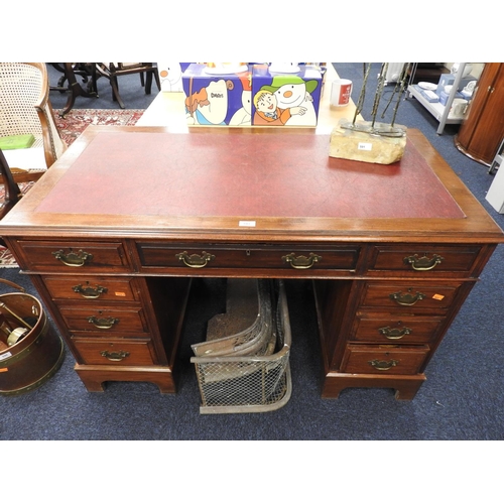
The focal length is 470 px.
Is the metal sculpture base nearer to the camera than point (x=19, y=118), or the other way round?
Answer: The metal sculpture base
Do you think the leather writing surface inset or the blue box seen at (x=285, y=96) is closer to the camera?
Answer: The leather writing surface inset
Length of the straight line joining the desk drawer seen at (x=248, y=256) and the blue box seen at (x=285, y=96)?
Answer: 0.7 metres
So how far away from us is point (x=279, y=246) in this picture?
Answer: 1.1 metres
